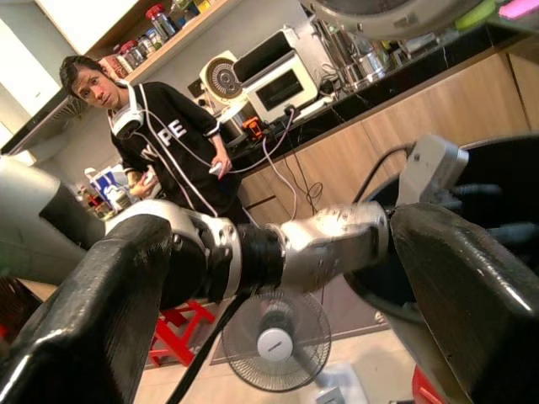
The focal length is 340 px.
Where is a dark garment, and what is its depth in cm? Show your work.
Location: (156, 149)
Edge pixels: (161, 186), (208, 113)
Span in pixels = √((208 − 161)² + (186 − 113)²) = 87 px
Real span ≈ 32.5 cm
Distance from the camera = focal length × real span ÷ span in pixels = 340 × 32.5 ÷ 87 = 127.0 cm
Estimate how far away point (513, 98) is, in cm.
92.8
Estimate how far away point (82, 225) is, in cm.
24.1
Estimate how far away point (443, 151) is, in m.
0.260
